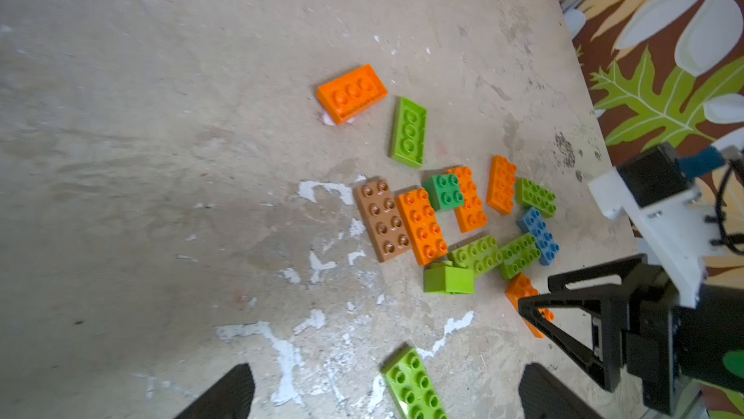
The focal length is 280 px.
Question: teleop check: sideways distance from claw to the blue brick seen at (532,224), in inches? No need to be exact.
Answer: Right 7 in

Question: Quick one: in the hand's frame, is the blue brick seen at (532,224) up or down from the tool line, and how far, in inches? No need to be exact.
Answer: Down 3 in

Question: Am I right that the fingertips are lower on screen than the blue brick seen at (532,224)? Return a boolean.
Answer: True

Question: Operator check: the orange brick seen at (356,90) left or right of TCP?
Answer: Left

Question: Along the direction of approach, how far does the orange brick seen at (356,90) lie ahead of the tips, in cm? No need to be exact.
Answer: 21 cm

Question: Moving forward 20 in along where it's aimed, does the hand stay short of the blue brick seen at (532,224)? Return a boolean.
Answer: False

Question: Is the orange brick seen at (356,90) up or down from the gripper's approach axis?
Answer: Up

